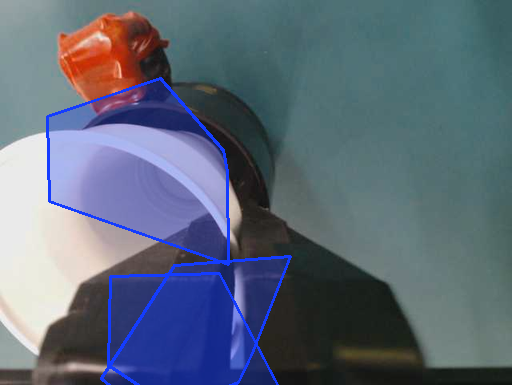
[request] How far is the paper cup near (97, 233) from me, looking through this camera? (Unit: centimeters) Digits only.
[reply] 15.8
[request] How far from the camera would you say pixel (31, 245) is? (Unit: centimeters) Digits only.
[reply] 13.7
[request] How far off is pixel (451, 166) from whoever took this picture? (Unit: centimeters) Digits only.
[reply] 21.4
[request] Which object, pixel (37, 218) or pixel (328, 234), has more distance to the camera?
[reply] pixel (328, 234)
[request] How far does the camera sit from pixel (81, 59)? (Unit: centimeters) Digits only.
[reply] 14.3
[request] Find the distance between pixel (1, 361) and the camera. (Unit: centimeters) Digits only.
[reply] 26.8
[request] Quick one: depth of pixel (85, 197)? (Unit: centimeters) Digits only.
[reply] 15.3
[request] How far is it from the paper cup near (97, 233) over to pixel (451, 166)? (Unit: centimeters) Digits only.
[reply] 14.6
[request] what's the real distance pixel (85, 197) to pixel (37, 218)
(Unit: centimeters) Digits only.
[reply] 1.8
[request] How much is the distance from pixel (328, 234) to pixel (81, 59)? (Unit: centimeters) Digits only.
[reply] 13.0
